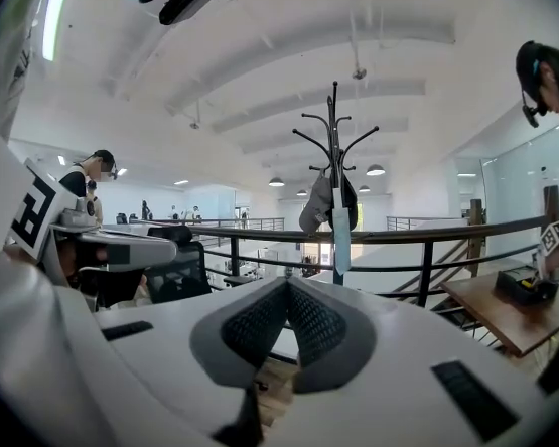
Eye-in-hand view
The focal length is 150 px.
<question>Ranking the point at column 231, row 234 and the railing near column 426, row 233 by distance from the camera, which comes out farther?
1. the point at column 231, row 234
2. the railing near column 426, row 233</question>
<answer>1.</answer>
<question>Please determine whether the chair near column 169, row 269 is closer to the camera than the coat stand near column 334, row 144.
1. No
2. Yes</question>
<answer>1.</answer>
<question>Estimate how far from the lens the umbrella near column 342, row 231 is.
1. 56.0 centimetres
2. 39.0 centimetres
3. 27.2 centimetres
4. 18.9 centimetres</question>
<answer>1.</answer>
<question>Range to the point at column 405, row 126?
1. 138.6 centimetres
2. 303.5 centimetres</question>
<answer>2.</answer>
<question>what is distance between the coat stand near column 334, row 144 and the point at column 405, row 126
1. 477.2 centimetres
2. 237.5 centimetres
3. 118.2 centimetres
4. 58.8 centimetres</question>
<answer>1.</answer>
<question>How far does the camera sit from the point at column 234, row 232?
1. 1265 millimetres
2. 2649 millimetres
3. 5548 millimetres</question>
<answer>1.</answer>
